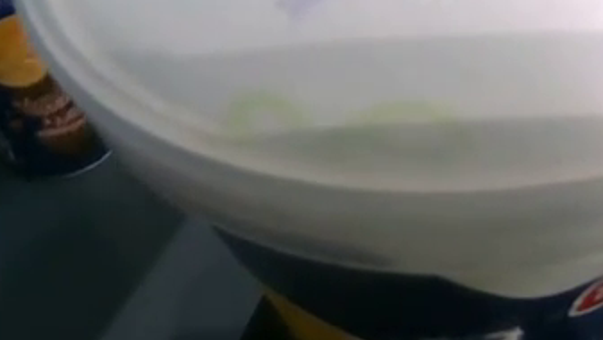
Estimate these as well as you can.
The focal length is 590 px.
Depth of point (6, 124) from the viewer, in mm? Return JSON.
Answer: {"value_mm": 341}
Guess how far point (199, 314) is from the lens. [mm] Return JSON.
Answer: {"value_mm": 296}
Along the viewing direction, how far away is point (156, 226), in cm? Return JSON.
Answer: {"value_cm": 33.4}
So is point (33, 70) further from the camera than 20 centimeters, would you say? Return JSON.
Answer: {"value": true}
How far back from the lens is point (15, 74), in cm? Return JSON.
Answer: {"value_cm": 31.9}
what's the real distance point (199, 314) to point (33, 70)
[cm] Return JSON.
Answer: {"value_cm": 14.4}
